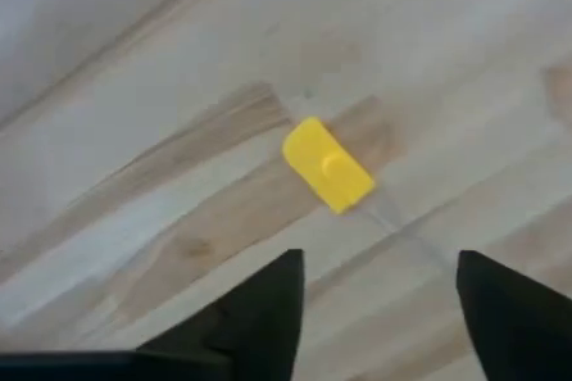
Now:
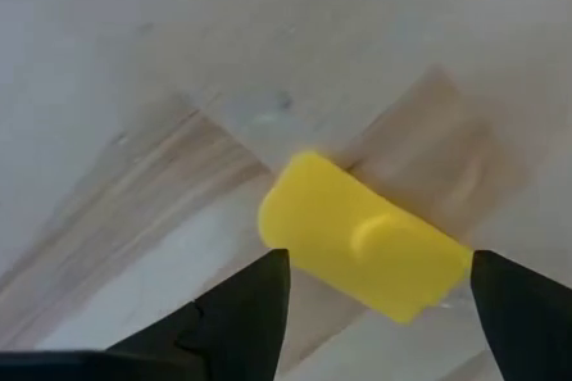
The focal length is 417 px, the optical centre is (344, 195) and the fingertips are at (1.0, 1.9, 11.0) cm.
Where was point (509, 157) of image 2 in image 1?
[399, 138]
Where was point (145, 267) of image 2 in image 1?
[222, 158]
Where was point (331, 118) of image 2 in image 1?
[325, 105]
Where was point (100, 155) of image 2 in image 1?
[223, 98]
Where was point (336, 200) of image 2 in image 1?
[319, 143]
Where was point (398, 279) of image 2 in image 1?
[340, 188]
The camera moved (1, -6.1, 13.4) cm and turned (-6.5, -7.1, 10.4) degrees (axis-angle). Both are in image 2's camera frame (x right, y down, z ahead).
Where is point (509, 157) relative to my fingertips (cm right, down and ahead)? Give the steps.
Match in image 1: (399, 138)
Lens distortion: small
Without the rotation = (399, 138) rotated by (6.5, 7.1, -10.4) degrees = (438, 73)
Disparity in y = 73 - 157 = -84 px
Pixels from centre = 73 - 195 = -122 px
Depth = (focal length · move down - pixels from centre · move ahead) / disparity = (417 · (-6.1) - (-122) · 13.4) / (-84) = (-2543.7 - (-1634.8)) / (-84) = -908.9 / (-84) = 10.8 cm
Right of the camera = (x - centre x) · depth / focal length = (509 - 344) · 10.8 / 417 = 4.3 cm
Down from the camera = (y - centre y) · depth / focal length = (157 - 195) · 10.8 / 417 = -1.0 cm
Offset = (right, down, depth) - fingertips = (4.3, -1.0, 10.8) - (1.0, 1.9, 11.0) = (3.3, -2.9, -0.2) cm
Between the fingers? no
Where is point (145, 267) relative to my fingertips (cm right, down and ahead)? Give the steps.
Match in image 1: (222, 158)
Lens distortion: small
Without the rotation = (222, 158) rotated by (6.5, 7.1, -10.4) degrees = (266, 129)
Disparity in y = 129 - 267 = -138 px
Pixels from centre = 129 - 195 = -66 px
Depth = (focal length · move down - pixels from centre · move ahead) / disparity = (417 · (-6.1) - (-66) · 13.4) / (-138) = (-2543.7 - (-884.4)) / (-138) = -1659.3 / (-138) = 12.0 cm
Right of the camera = (x - centre x) · depth / focal length = (145 - 344) · 12.0 / 417 = -5.7 cm
Down from the camera = (y - centre y) · depth / focal length = (267 - 195) · 12.0 / 417 = 2.1 cm
Offset = (right, down, depth) - fingertips = (-5.7, 2.1, 12.0) - (1.0, 1.9, 11.0) = (-6.7, 0.2, 1.0) cm
Between the fingers? no
